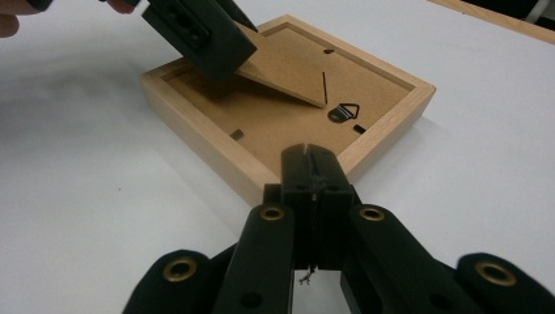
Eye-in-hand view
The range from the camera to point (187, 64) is 16.5 cm.
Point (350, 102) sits 15.5 cm from the camera.
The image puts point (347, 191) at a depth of 7.4 cm.
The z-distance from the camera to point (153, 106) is 16.9 cm.
